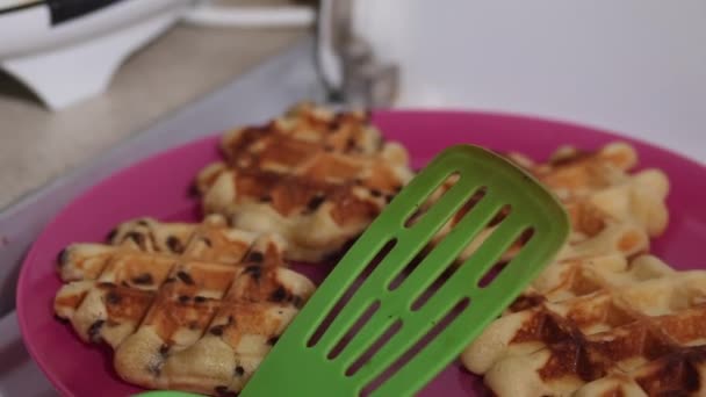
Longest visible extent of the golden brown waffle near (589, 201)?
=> I make the golden brown waffle near (589, 201) about 120 mm.
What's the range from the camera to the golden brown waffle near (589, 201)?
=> The camera is 646 mm from the golden brown waffle near (589, 201).
